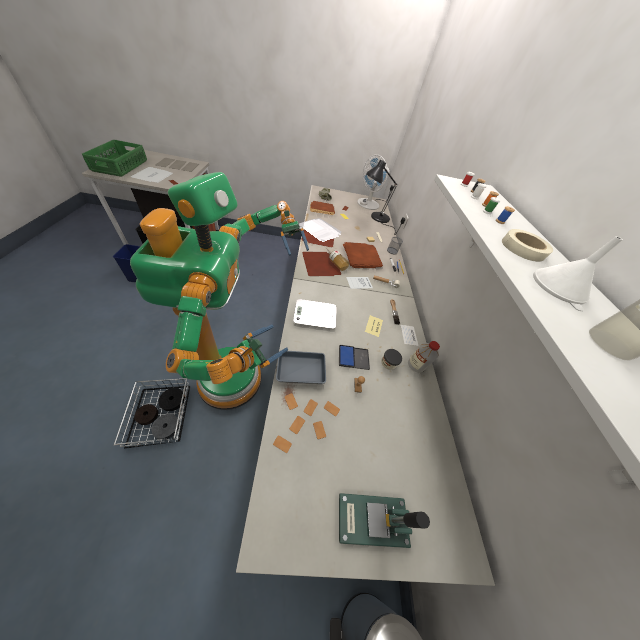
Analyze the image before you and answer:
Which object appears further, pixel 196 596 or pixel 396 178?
pixel 396 178

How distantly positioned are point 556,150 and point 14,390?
287.8 cm

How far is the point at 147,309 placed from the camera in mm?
1999

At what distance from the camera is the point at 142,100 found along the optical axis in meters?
2.076

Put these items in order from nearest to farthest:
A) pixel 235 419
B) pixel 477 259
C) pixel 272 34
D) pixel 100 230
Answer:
pixel 477 259 → pixel 235 419 → pixel 272 34 → pixel 100 230

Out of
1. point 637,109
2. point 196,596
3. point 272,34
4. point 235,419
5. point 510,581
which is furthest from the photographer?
point 272,34

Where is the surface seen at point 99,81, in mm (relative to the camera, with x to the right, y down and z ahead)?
(-1851, -2002, 1998)

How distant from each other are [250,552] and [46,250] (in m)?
3.131

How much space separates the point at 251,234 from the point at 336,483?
2.806 m

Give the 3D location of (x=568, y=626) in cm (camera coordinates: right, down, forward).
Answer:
(56.2, 69.3, 53.8)

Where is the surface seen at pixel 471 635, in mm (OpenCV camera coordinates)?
(493, 1026, 774)

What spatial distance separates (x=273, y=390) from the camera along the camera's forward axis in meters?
0.963

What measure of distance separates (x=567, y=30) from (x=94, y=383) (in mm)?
2750

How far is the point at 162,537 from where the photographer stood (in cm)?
117.5

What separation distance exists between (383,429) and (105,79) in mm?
3347

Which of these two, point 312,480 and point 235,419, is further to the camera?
point 235,419

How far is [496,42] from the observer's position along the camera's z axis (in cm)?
107.6

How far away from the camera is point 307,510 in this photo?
0.740 metres

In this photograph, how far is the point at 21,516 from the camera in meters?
1.145

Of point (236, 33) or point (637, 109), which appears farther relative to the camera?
point (236, 33)

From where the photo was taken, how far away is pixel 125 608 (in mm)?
1024

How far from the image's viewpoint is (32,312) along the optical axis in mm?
1818

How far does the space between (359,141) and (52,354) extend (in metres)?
2.973
